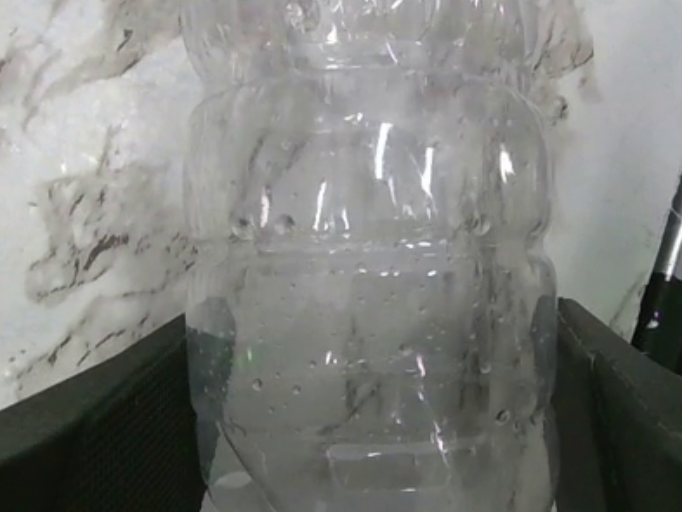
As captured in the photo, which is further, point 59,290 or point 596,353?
point 59,290

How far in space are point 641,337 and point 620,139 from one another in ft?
0.16

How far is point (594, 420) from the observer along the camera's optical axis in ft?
0.33

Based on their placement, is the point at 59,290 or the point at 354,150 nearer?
the point at 354,150

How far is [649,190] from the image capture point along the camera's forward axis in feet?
0.58

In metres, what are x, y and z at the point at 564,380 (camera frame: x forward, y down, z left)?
(0.123, 0.021, -0.037)

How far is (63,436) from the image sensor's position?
0.09 meters

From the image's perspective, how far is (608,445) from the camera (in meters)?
0.10

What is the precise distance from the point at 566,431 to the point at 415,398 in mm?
36

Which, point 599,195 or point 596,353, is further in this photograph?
point 599,195

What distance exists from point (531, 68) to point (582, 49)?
0.01m

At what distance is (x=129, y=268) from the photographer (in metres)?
0.16

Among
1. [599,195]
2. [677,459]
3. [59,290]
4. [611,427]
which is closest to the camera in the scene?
[677,459]

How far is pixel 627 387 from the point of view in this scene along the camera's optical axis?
93mm

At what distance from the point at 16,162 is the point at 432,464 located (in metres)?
0.10

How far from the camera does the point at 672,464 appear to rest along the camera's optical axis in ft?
0.24

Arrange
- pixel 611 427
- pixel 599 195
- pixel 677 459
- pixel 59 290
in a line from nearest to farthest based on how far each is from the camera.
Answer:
pixel 677 459 → pixel 611 427 → pixel 59 290 → pixel 599 195

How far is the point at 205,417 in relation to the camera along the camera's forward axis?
0.13m

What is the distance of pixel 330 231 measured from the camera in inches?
4.03

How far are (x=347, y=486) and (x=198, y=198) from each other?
0.07 metres

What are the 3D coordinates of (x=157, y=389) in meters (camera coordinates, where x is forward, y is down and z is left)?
(0.109, 0.019, 0.025)

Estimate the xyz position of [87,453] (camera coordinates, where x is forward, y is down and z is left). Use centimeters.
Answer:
(8.8, 2.2, 2.8)

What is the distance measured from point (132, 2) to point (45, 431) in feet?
0.33
